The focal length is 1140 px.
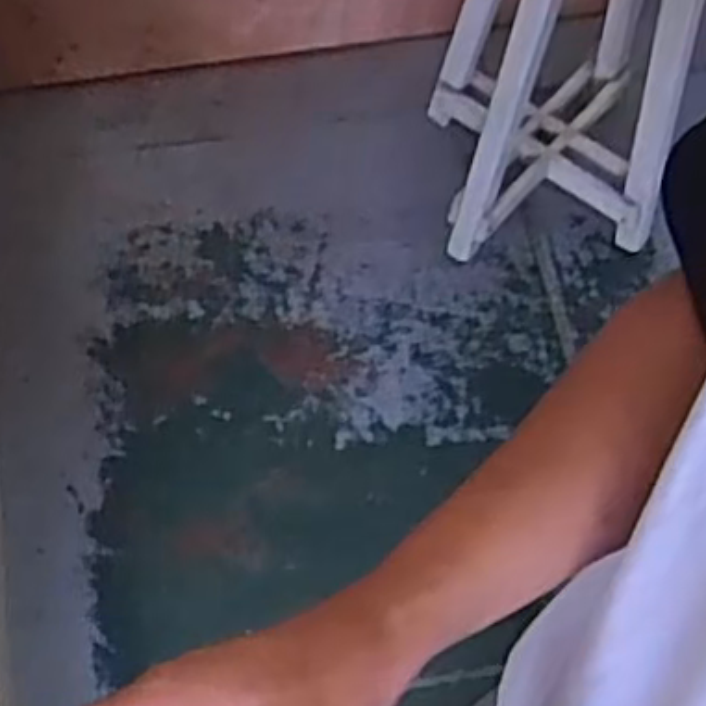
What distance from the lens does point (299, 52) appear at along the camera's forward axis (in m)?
1.94

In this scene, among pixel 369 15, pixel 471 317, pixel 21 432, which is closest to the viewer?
pixel 21 432

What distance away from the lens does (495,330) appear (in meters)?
1.72

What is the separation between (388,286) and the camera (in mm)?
1753

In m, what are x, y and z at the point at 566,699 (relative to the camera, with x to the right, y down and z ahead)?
(0.083, 0.136, 0.441)

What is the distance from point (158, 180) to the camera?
181.3 cm

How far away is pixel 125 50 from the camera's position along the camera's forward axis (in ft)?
6.05

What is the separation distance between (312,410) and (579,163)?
1.814 ft

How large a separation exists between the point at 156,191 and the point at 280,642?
1.49 metres

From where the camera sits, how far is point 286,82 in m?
1.94

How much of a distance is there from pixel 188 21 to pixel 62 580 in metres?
0.90

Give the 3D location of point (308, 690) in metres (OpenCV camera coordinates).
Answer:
(-0.015, 0.114, 0.376)

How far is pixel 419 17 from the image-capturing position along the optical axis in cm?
194.7

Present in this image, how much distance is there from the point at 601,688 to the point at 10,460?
1.25 metres

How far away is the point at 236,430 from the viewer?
1634 mm

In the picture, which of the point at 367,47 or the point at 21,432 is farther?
the point at 367,47

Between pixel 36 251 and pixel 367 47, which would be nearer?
pixel 36 251

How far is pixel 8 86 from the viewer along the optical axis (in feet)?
5.96

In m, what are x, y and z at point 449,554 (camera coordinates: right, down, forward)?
(0.036, 0.076, 0.423)

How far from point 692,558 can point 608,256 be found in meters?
1.47

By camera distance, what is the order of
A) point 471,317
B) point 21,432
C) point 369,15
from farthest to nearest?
1. point 369,15
2. point 471,317
3. point 21,432

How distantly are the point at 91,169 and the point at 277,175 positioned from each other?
0.29 m
